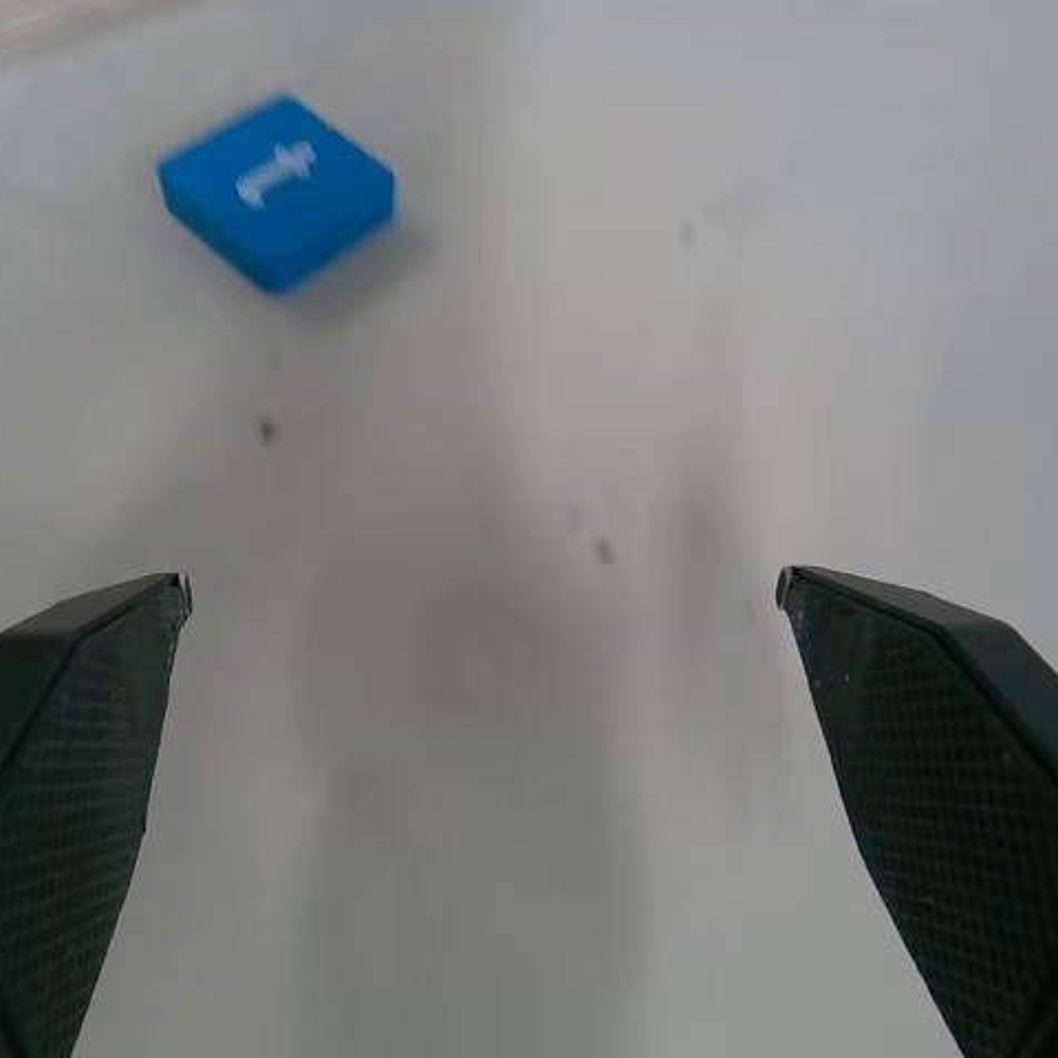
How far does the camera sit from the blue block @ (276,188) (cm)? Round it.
17 cm

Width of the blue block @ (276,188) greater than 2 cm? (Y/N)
Y

